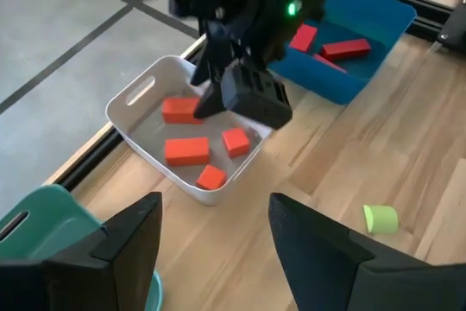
### If a bug swapped left and right in a detector, which object would it wrongly call the left one, the small rounded yellow-green block seen at (381, 217) or the small red cube seen at (234, 136)?
The small rounded yellow-green block.

### Which way, right or left in the image, would the small rounded yellow-green block seen at (381, 217) be shoved if the small red cube seen at (234, 136) were pushed straight into it?
Right.

### If you cropped rows off the bottom of the photo one at a time, which of the small rounded yellow-green block seen at (381, 217) or the small red cube seen at (234, 136) would disappear first?
The small rounded yellow-green block.

